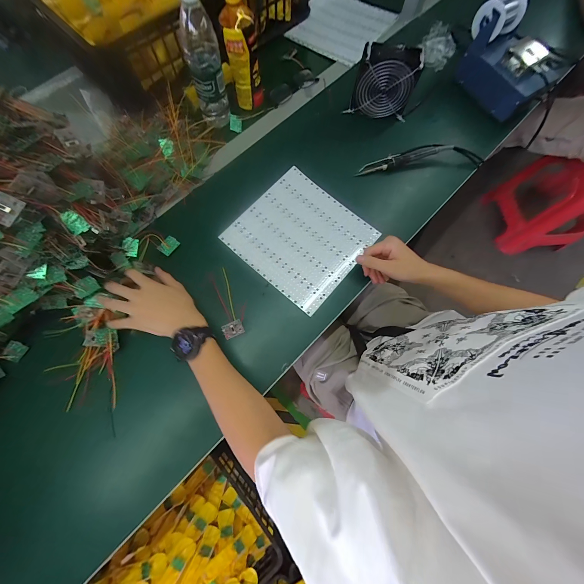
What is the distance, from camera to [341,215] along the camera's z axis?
0.528 m

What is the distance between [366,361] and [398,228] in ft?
1.564

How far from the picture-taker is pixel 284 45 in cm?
65.3

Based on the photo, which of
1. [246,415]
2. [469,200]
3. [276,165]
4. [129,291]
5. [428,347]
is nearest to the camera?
[246,415]

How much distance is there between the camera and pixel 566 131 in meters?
0.959

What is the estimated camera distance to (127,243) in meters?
0.483

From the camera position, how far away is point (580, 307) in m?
0.279

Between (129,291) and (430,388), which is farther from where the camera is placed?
(129,291)

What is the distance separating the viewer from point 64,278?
0.398 m

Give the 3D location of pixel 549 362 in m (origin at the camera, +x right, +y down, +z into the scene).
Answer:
(0.199, 0.055, 0.194)

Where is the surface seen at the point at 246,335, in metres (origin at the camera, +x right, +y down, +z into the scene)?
(-0.085, 0.081, 0.467)

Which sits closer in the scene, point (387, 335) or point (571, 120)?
point (387, 335)

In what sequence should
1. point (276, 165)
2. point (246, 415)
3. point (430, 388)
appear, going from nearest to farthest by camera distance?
point (430, 388) → point (246, 415) → point (276, 165)

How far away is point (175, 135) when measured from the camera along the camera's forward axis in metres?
0.515

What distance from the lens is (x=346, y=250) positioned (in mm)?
506

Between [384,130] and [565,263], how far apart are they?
5.551ft

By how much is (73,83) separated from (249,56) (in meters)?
0.470

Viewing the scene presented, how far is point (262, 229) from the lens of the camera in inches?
20.30

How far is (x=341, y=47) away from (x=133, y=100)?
20.90 inches

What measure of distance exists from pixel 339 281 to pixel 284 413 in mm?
829

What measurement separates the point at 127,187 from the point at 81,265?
0.558 ft

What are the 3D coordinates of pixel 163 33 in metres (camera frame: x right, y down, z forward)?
(-0.257, -0.518, 0.505)

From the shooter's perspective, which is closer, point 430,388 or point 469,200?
point 430,388
